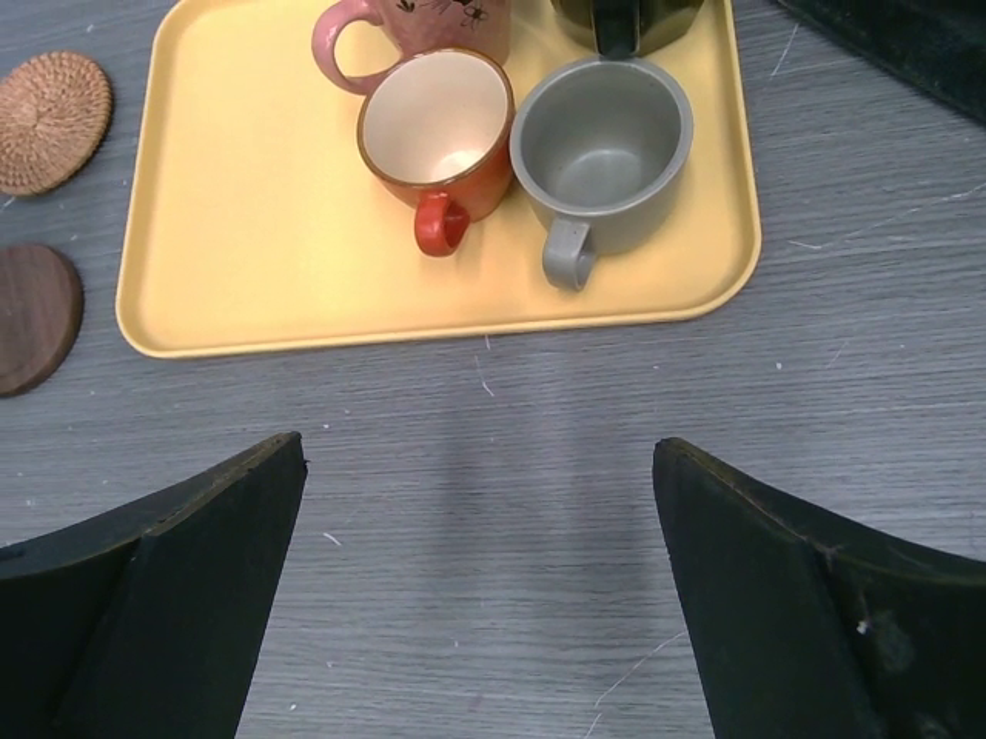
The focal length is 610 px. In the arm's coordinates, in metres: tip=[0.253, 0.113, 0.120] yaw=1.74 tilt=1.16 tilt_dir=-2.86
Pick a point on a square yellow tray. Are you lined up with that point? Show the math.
Square yellow tray: pixel (268, 245)
Where the gripper would land if it went straight down: (542, 489)
Offset right in the picture ≈ -0.135 m
Offset up in the picture ≈ 0.124 m
Picture right, in the arm's axes = (cos(yaw), sin(yaw)) = (cos(1.74), sin(1.74)) = (-0.168, 0.986)
Picture up, in the arm's axes = (-sin(yaw), cos(yaw)) = (-0.986, -0.168)
Move = offset right * picture right + offset up * picture up = -0.135 * (-0.168, 0.986) + 0.124 * (-0.986, -0.168) = (-0.100, -0.154) m
Goal = tip + move = (0.253, 0.113) + (-0.100, -0.154) = (0.153, -0.041) m
Length of the move = sqrt((-0.100)^2 + (-0.154)^2) = 0.184 m
Lined up (within 0.02 m)? 0.184 >= 0.02, so no
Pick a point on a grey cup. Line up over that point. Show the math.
Grey cup: pixel (604, 131)
Where the gripper would land if it went straight down: (542, 489)
Offset right in the picture ≈ 0.035 m
Offset up in the picture ≈ 0.146 m
Picture right, in the arm's axes = (cos(yaw), sin(yaw)) = (cos(1.74), sin(1.74)) = (-0.168, 0.986)
Picture up, in the arm's axes = (-sin(yaw), cos(yaw)) = (-0.986, -0.168)
Move = offset right * picture right + offset up * picture up = 0.035 * (-0.168, 0.986) + 0.146 * (-0.986, -0.168) = (-0.150, 0.010) m
Goal = tip + move = (0.253, 0.113) + (-0.150, 0.010) = (0.103, 0.123) m
Length of the move = sqrt((-0.150)^2 + 0.010^2) = 0.150 m
Already lined up (within 0.02 m)? 0.150 >= 0.02, so no
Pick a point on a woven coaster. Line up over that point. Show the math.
Woven coaster: pixel (56, 99)
Where the gripper would land if it went straight down: (542, 489)
Offset right in the picture ≈ -0.287 m
Offset up in the picture ≈ 0.236 m
Picture right, in the arm's axes = (cos(yaw), sin(yaw)) = (cos(1.74), sin(1.74)) = (-0.168, 0.986)
Picture up, in the arm's axes = (-sin(yaw), cos(yaw)) = (-0.986, -0.168)
Move = offset right * picture right + offset up * picture up = -0.287 * (-0.168, 0.986) + 0.236 * (-0.986, -0.168) = (-0.184, -0.323) m
Goal = tip + move = (0.253, 0.113) + (-0.184, -0.323) = (0.069, -0.210) m
Length of the move = sqrt((-0.184)^2 + (-0.323)^2) = 0.372 m
Already lined up (within 0.02 m)? 0.372 >= 0.02, so no
